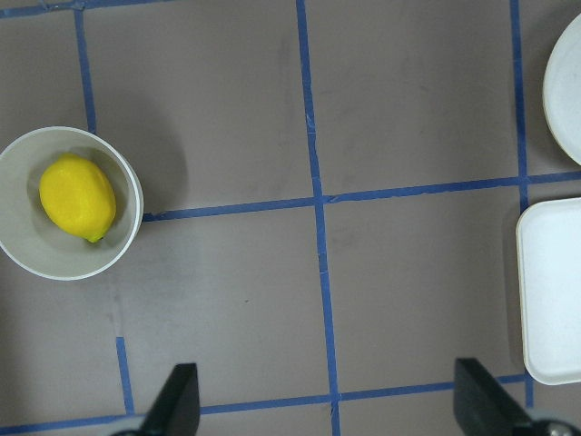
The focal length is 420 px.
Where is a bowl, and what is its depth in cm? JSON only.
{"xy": [27, 257], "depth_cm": 42.9}
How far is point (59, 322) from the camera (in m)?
0.496
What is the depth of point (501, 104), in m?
0.479
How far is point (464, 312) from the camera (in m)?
0.502
